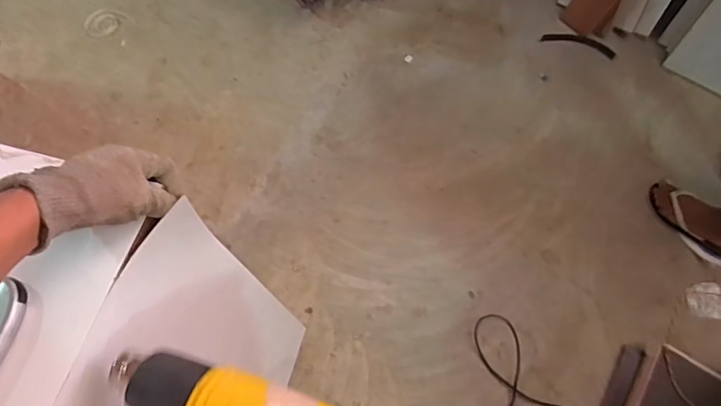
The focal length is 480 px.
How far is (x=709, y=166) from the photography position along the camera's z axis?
1079 millimetres

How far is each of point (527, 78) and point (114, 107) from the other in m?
1.258

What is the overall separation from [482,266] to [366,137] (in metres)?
0.503

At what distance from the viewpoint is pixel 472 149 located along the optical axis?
1.408 meters

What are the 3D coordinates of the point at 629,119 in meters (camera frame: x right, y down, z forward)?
(0.699, -0.218, 1.262)

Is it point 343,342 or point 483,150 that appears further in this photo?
point 483,150

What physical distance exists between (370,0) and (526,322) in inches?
42.58

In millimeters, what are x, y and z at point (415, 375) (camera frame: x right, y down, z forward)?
(133, 416, 1173)

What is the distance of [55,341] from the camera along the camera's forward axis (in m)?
0.426

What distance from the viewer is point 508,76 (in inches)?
56.74

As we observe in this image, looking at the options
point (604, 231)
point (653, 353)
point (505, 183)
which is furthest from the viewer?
point (505, 183)

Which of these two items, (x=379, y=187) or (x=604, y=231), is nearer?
(x=604, y=231)

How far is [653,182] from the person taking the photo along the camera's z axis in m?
1.184

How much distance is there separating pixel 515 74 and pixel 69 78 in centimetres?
138.8

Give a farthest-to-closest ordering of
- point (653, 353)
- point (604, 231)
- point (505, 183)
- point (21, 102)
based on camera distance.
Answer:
point (21, 102)
point (505, 183)
point (604, 231)
point (653, 353)

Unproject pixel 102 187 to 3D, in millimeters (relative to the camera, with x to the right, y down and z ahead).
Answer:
(-215, -13, 403)

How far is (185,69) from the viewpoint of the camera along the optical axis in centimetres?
152.5

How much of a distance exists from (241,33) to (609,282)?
4.179 ft

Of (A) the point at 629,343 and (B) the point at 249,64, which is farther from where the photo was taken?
(B) the point at 249,64

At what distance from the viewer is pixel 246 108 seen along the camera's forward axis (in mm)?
1483

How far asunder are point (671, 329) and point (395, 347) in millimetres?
609

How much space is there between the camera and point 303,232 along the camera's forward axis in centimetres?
135.3

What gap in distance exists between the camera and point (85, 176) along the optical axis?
0.402 meters
